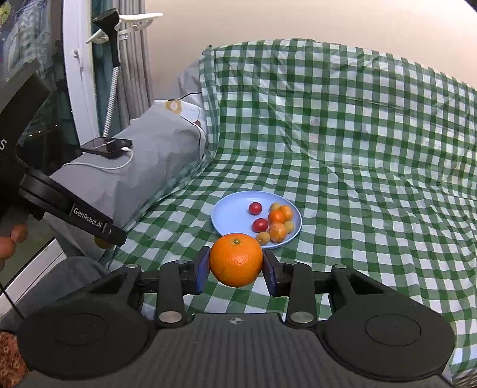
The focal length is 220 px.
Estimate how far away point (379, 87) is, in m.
0.560
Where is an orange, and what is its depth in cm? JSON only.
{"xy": [235, 258], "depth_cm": 11.7}
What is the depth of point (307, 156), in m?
0.711
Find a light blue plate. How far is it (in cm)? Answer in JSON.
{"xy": [231, 216], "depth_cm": 51.1}
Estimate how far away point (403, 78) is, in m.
0.510
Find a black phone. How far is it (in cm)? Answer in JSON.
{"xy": [108, 147], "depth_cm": 45.6}
